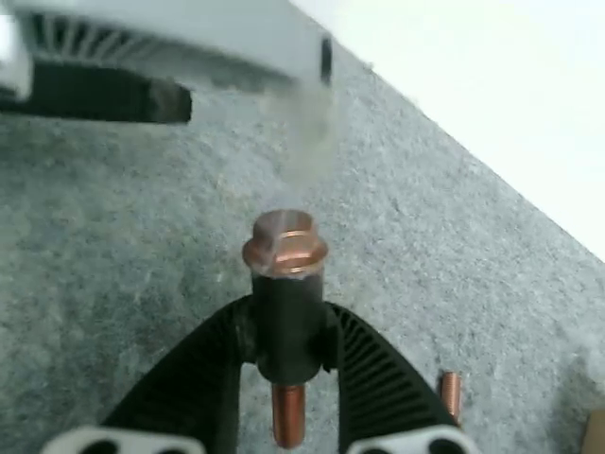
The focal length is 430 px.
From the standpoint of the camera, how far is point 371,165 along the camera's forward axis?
0.349m

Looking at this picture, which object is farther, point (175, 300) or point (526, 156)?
point (526, 156)

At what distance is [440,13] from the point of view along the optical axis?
410 millimetres

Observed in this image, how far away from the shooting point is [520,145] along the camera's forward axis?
0.415 m

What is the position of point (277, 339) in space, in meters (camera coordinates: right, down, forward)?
(-0.009, 0.027, 0.104)

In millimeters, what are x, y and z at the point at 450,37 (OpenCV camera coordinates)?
(131, -183, 413)

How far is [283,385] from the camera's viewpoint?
110 millimetres

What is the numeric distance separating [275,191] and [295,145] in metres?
0.058

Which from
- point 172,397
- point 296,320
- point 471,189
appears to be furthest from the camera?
point 471,189

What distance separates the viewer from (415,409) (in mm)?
83

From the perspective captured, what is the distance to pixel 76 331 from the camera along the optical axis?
0.581 feet

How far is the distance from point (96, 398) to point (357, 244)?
6.75 inches

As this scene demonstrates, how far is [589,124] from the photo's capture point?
0.375 metres

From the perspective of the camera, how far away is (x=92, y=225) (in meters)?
0.210

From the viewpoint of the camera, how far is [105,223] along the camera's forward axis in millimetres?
214

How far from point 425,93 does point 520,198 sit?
14.3 cm

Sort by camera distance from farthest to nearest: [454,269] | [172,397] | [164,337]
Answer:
[454,269] > [164,337] > [172,397]

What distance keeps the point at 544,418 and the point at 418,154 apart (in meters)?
0.232

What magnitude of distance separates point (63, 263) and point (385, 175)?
23.8 centimetres

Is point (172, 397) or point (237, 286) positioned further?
point (237, 286)

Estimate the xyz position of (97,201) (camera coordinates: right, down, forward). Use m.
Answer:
(-0.111, -0.013, 0.220)

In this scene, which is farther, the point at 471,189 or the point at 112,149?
the point at 471,189

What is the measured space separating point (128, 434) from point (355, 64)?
447 mm
